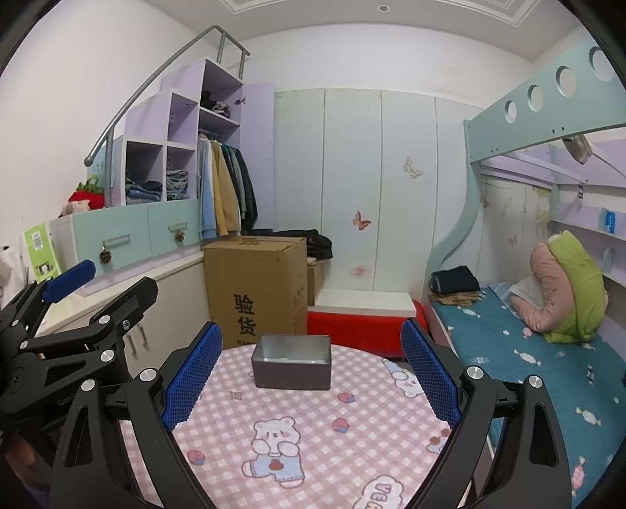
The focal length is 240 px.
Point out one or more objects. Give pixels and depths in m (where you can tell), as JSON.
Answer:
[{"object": "bunk bed", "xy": [527, 364]}, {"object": "tall cardboard box", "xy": [256, 289], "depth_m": 1.085}, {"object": "grey metal tin", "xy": [291, 366], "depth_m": 0.393}, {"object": "round table", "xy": [313, 461], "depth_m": 0.254}]

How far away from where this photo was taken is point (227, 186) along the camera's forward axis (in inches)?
51.01

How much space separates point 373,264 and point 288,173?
89.0cm

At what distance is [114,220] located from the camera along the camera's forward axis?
690mm

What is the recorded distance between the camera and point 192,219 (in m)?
1.169

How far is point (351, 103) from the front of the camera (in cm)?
143.0

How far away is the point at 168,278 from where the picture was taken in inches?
35.70

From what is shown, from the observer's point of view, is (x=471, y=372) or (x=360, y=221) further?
(x=360, y=221)

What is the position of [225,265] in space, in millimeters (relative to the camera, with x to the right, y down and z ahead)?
(-394, 21, 1094)

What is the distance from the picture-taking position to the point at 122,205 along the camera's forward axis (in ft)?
2.366

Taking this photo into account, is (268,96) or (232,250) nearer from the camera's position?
(232,250)

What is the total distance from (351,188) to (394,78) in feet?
3.063

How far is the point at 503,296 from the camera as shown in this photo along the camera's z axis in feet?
4.179

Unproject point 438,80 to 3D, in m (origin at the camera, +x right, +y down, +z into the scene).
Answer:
(0.968, -1.342, 1.229)

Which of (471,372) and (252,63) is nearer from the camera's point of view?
(471,372)

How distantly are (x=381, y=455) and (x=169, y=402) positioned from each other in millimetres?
339

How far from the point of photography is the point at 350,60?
133.8cm

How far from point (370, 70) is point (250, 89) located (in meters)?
0.903
